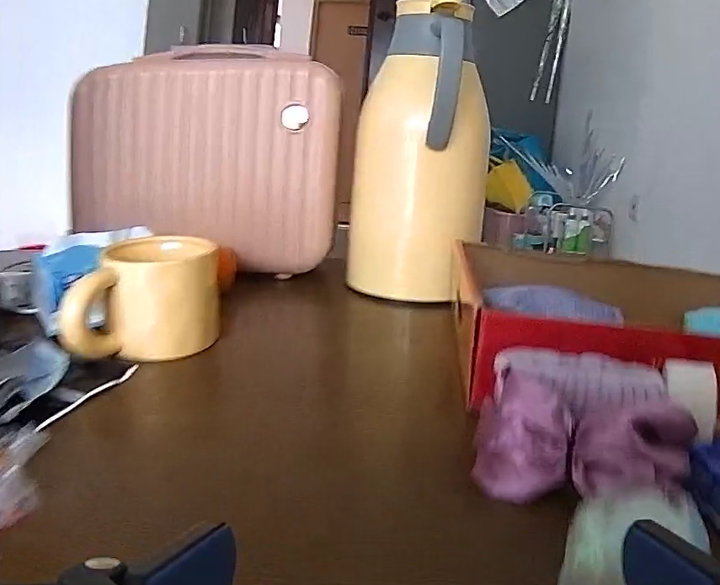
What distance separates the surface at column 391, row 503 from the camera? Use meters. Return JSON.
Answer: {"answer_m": 0.307}
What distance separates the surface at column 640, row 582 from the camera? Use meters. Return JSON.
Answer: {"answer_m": 0.112}
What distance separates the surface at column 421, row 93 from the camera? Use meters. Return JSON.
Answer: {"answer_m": 0.584}
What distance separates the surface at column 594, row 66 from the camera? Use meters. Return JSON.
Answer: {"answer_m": 2.515}
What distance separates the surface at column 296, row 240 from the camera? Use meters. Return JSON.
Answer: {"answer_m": 0.672}
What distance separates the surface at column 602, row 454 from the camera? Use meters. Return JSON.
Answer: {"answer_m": 0.288}
